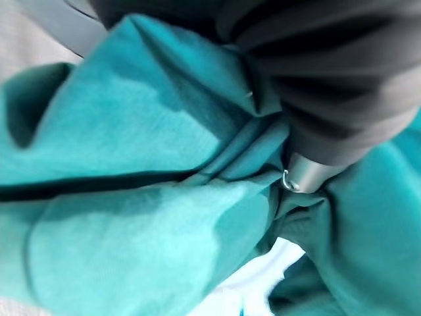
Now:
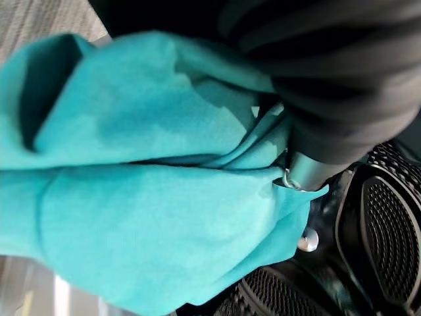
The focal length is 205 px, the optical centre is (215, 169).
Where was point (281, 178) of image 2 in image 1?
on the gripper
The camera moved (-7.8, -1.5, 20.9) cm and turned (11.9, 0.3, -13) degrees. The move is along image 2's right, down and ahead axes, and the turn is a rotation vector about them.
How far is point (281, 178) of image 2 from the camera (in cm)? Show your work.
In image 1: it moves with the camera, so can't triangulate
Estimated depth: about 9.2 cm
